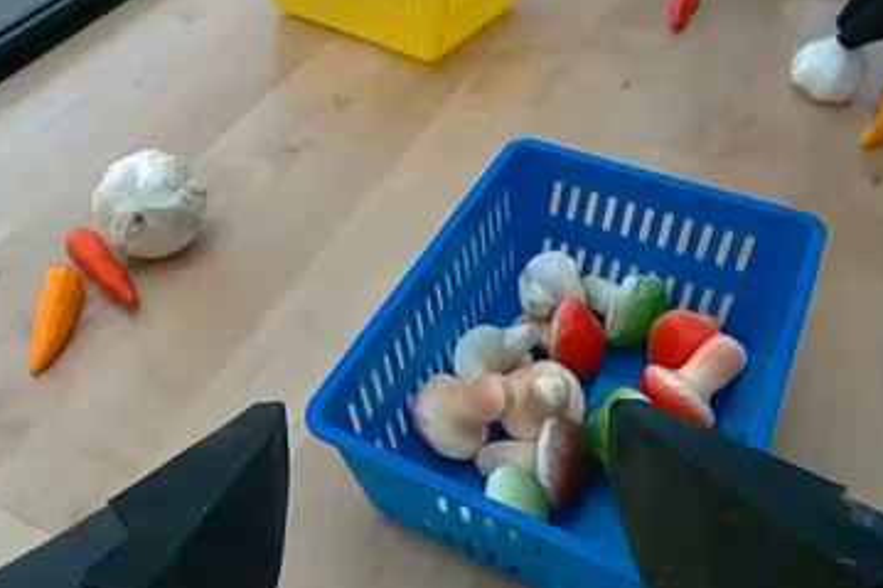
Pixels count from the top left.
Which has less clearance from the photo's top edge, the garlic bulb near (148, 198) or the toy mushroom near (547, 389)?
the garlic bulb

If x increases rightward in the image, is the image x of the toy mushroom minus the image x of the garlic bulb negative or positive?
positive

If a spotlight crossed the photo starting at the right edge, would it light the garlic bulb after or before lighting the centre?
after

